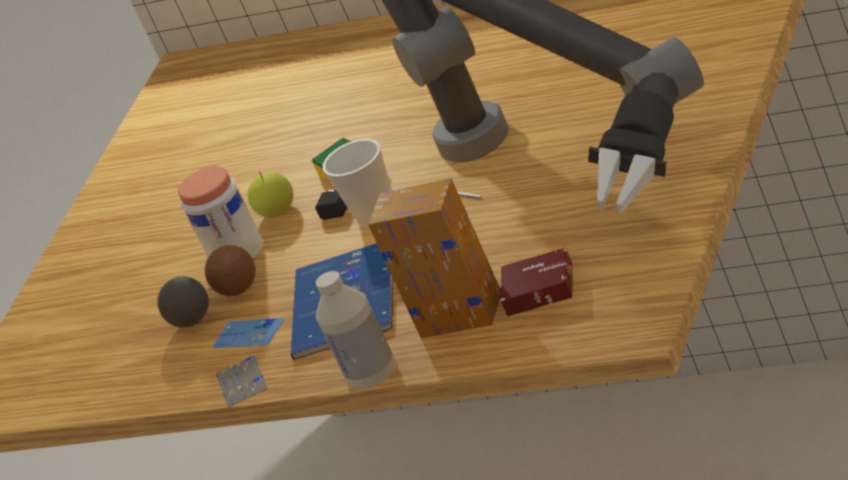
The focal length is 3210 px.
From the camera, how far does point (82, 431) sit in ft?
13.342

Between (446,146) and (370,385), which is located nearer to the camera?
(370,385)

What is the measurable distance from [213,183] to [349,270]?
0.225 metres

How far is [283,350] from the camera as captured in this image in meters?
4.028

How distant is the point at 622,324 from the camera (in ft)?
12.459

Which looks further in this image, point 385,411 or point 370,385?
point 385,411

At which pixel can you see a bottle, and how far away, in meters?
(353, 333), 3.845 meters

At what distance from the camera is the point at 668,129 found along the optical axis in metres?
3.970

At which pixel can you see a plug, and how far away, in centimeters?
[330,205], 423.4 centimeters

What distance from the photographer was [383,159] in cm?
417.4

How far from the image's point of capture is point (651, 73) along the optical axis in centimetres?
401.6

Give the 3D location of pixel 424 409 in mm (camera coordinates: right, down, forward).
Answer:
(1, 271, 5126)

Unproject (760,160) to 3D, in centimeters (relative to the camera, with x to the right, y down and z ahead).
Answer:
(48.6, -11.5, 464.1)

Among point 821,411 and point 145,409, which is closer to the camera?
point 145,409

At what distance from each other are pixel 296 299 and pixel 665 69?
553 mm

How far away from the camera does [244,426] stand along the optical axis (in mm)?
5279

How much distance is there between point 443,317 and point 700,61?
57.3 cm

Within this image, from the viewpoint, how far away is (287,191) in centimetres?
428.3

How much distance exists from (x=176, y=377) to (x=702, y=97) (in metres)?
0.768
